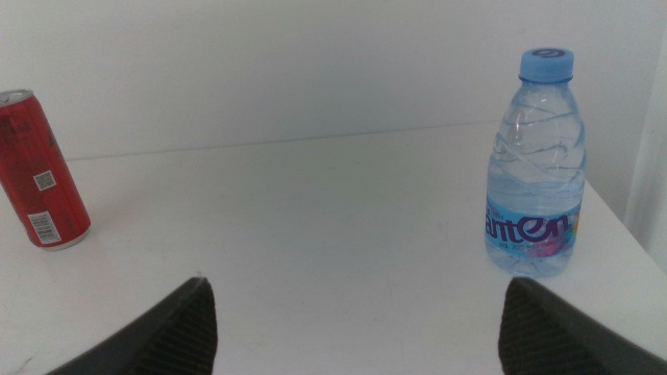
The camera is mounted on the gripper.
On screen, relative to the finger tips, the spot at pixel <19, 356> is lower.
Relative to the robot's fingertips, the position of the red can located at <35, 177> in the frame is higher.
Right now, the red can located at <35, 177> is 41.1 cm from the gripper tips.
